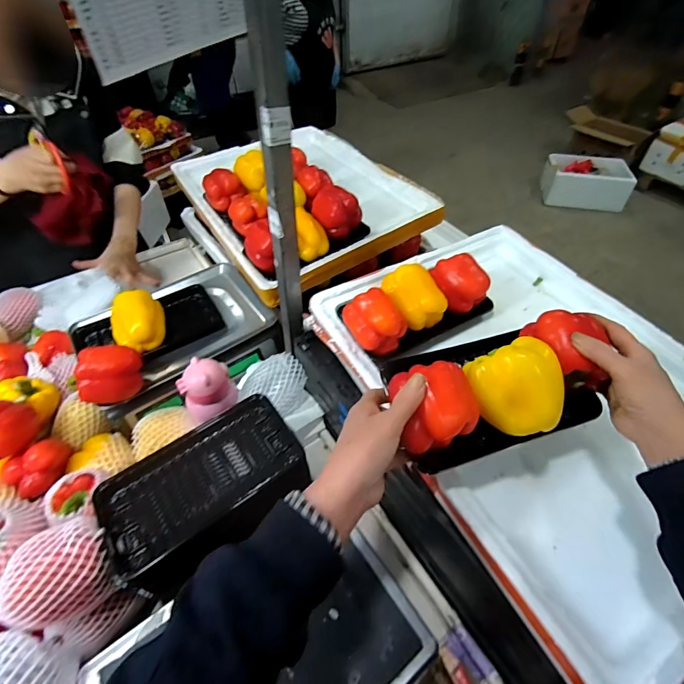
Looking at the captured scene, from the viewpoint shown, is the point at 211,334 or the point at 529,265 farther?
the point at 211,334

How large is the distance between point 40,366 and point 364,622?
708 mm

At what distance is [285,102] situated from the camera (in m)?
0.428

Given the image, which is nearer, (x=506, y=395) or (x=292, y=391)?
(x=506, y=395)

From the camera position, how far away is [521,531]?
441 millimetres

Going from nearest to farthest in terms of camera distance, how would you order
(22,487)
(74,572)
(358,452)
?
(358,452)
(74,572)
(22,487)

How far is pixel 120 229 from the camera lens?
969 millimetres

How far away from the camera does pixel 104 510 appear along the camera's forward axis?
1.682ft

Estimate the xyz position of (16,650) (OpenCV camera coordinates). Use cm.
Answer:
(-32.5, 30.7, 42.1)

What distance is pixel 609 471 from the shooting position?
482 millimetres

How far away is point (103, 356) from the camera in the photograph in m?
0.619

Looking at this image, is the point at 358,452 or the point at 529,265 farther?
the point at 529,265

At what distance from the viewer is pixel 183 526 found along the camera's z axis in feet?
1.657

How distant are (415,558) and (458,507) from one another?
21.0 cm

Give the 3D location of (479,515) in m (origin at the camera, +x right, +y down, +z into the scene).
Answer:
(0.154, 0.191, 0.439)

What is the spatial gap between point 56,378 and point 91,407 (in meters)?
0.114

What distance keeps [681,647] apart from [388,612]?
0.285 meters

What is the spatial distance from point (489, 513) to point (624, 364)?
21.5cm

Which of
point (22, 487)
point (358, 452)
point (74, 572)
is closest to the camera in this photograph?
point (358, 452)

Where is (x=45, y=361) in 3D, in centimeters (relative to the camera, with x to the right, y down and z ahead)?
(-55.9, 3.3, 76.8)

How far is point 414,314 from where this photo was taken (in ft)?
1.954

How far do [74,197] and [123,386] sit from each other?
37.0cm

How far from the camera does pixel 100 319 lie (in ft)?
2.554
